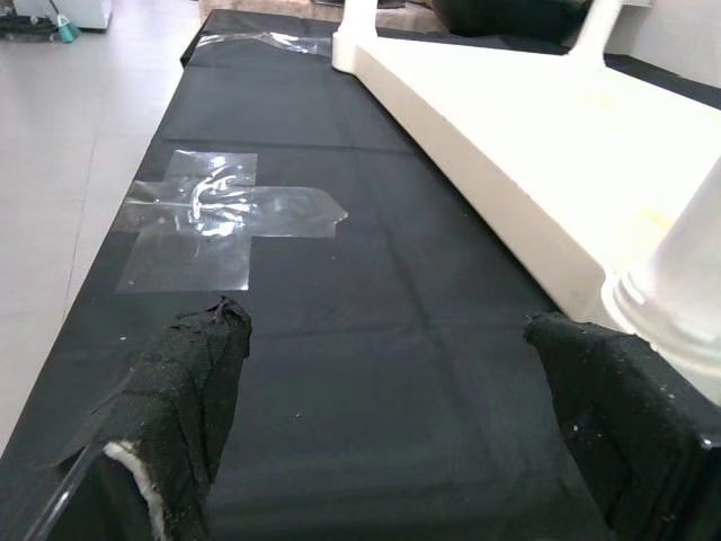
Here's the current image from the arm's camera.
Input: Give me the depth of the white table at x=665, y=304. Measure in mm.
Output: About 163 mm
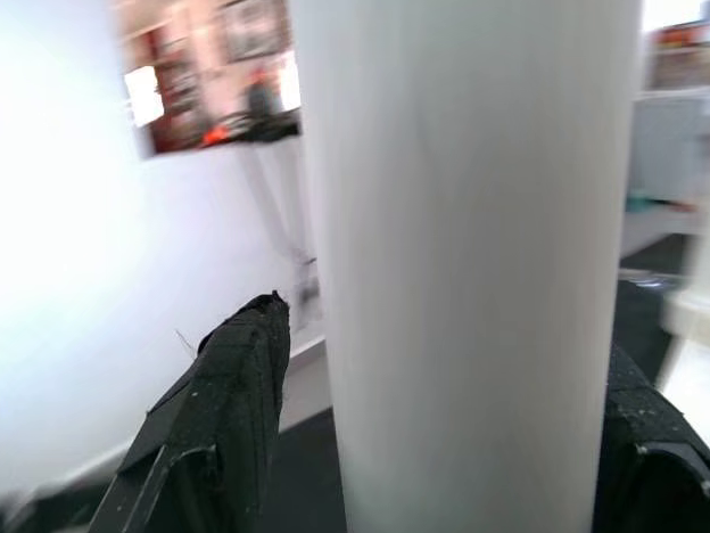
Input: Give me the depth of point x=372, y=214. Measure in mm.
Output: About 54 mm
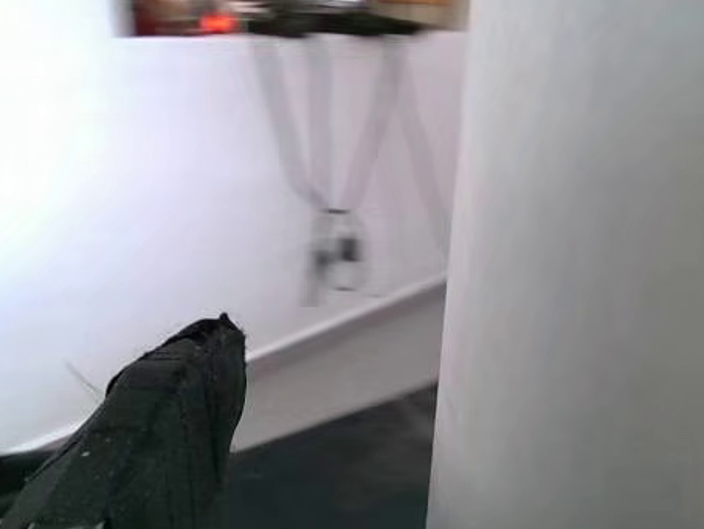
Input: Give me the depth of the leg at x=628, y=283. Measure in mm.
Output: About 55 mm
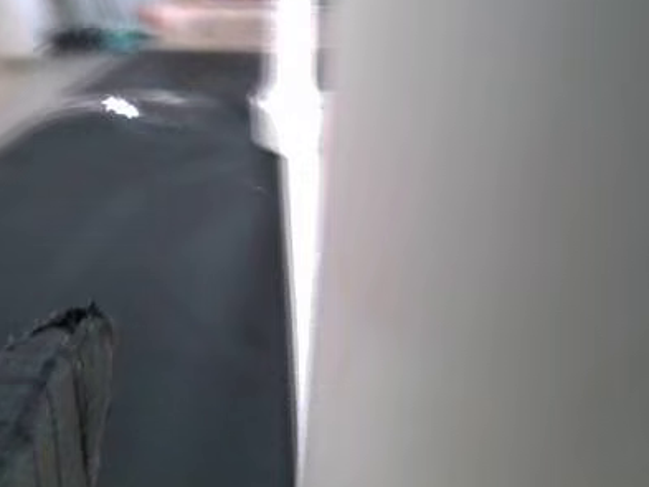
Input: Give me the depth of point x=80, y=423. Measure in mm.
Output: About 77 mm
